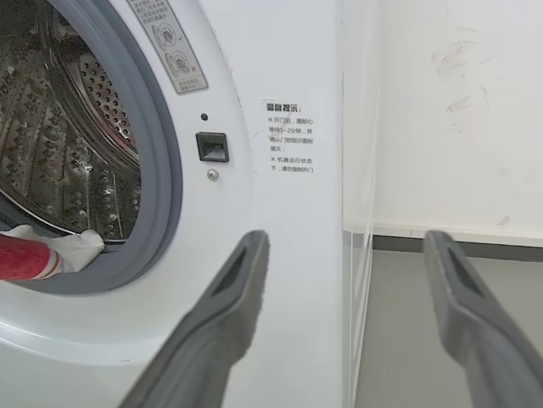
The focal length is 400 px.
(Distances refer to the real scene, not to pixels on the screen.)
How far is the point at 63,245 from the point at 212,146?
20.7 cm

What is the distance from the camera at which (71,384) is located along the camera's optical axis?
50.2 centimetres

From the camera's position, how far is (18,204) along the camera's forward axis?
0.541 metres

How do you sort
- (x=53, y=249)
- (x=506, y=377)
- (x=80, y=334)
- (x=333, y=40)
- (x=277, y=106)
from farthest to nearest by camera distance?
1. (x=80, y=334)
2. (x=53, y=249)
3. (x=277, y=106)
4. (x=333, y=40)
5. (x=506, y=377)

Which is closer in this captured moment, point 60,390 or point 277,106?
point 277,106

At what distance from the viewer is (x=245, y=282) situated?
0.093 m

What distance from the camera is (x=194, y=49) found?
280 millimetres

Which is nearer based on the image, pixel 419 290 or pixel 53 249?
pixel 53 249

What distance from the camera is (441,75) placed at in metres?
0.764

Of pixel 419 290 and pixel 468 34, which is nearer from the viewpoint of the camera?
pixel 468 34

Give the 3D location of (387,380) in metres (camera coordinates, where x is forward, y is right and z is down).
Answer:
(0.654, 0.200, 0.306)

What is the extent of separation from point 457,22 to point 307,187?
63.4 cm

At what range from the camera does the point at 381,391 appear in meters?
0.636

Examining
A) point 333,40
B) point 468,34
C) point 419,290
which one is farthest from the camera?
point 419,290

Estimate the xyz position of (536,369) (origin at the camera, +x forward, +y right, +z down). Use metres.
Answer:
(0.062, 0.047, 0.029)

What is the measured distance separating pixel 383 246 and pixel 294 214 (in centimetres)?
75.1

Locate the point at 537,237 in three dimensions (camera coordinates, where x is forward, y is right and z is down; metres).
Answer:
(0.839, 0.623, 0.076)

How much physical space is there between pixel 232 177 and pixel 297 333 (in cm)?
15.2

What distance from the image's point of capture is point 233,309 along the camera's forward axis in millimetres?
86

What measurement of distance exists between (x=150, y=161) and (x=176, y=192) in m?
0.032

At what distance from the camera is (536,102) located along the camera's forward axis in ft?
2.379

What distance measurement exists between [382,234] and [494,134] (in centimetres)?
35.1

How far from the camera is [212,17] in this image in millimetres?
246
